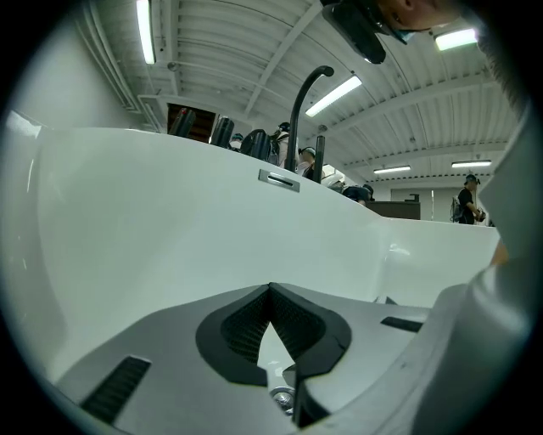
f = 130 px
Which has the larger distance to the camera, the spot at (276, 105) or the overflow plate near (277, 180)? the spot at (276, 105)
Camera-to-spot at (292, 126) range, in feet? roughly 1.1 ft
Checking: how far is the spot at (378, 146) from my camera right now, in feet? roughly 8.4 ft
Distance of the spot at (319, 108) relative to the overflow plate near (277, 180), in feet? roughly 8.1 ft
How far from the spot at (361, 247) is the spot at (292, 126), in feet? roughly 1.6 ft
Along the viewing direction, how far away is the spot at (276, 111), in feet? roughly 7.9 ft
